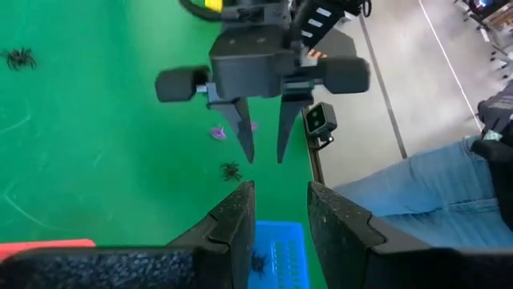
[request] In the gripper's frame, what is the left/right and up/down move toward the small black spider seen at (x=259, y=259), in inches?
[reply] 0.4 inches to the left, 7.3 inches down.
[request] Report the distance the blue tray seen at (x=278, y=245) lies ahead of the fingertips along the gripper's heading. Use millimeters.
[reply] About 164 millimeters.
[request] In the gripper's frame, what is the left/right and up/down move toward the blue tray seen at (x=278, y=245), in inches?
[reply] 0.5 inches to the right, 6.6 inches down.
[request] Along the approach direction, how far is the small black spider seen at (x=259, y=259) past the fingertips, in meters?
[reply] About 0.158 meters.
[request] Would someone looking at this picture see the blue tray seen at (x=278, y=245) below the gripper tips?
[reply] Yes.
